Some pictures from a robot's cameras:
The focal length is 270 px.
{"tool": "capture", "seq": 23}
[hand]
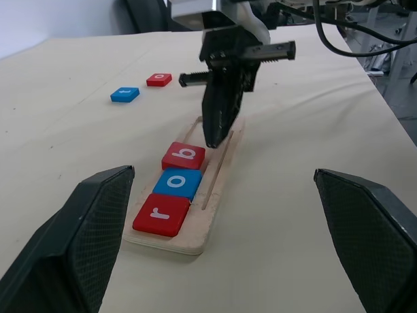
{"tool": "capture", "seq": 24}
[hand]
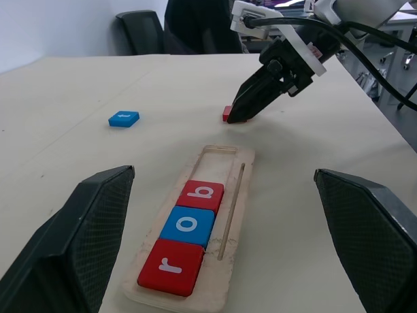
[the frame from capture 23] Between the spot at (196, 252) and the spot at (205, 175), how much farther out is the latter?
about 1.9 inches

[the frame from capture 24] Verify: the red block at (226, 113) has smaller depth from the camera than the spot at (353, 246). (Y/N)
N

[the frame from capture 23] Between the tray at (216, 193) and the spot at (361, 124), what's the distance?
about 7.2 inches

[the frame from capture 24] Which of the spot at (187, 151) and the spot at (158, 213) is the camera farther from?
the spot at (187, 151)

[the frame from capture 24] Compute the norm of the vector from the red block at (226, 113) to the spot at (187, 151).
about 3.2 inches

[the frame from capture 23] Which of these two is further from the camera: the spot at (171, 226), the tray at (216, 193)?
the tray at (216, 193)

